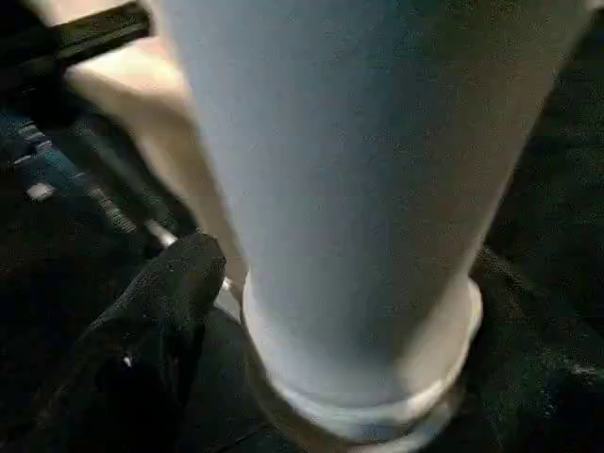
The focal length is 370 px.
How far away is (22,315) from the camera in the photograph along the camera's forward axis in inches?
7.27

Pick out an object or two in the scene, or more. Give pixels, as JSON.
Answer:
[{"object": "leg", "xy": [377, 190]}]
